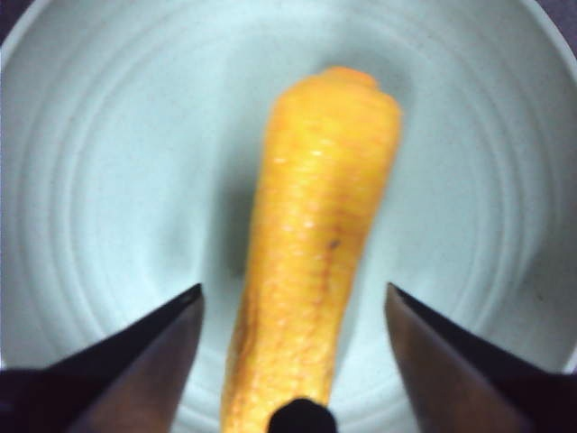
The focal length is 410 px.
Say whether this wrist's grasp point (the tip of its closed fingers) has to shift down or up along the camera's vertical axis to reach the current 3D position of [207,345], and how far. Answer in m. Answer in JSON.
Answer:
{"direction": "down", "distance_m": 0.024}

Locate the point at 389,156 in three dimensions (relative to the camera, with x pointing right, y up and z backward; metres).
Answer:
(0.026, 0.016, -0.114)

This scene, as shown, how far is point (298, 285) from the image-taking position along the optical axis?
0.114 m

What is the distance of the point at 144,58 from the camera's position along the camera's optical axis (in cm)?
13.8

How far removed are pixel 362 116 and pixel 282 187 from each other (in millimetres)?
29

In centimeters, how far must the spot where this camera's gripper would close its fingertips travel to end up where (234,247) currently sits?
3.2

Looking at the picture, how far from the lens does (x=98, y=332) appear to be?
15.1 cm

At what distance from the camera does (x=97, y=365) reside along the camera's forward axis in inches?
3.17

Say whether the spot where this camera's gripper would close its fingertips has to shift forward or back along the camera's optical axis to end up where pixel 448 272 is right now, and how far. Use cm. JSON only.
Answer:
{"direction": "forward", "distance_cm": 1.9}

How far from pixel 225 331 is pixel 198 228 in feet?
0.133

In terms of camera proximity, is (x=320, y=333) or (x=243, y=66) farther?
(x=243, y=66)

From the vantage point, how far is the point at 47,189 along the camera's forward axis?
14.0 cm

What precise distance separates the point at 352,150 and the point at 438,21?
0.199 ft

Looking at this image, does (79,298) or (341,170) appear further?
(79,298)

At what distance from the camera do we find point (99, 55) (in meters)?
0.133

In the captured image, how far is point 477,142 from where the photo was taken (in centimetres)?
14.6

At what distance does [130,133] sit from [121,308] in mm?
64

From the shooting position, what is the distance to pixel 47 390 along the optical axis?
0.193 feet

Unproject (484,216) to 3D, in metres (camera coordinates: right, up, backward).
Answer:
(0.069, 0.000, -0.150)

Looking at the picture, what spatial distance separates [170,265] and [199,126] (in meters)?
0.052

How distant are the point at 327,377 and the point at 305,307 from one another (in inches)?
0.96

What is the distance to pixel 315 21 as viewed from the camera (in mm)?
139

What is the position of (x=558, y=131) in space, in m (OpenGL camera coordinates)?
(0.086, 0.027, -0.133)

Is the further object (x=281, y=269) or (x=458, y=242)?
(x=458, y=242)

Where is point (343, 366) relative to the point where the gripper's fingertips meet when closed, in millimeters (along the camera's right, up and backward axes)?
(18, -32, -23)
